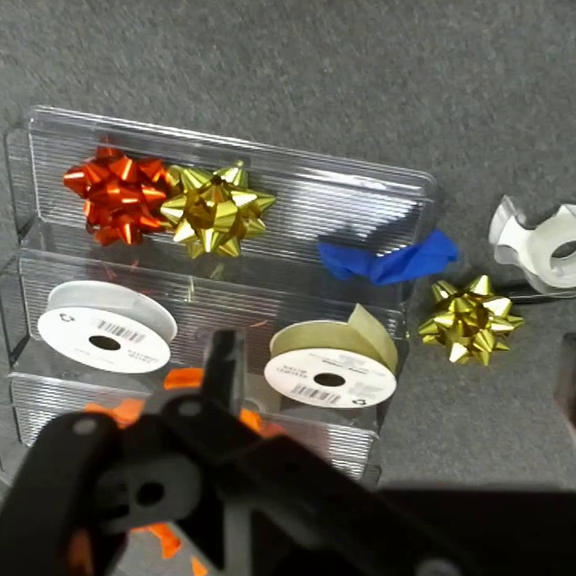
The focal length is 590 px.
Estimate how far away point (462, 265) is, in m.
0.396
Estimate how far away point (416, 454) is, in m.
0.514
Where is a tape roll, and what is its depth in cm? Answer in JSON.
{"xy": [550, 239], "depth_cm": 36.3}
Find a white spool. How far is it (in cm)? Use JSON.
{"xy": [104, 324], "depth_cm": 35.1}
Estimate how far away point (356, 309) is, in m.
0.349
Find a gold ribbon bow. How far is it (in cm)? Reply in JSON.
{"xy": [472, 319], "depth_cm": 39.5}
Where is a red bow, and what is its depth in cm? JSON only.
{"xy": [116, 195], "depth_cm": 35.7}
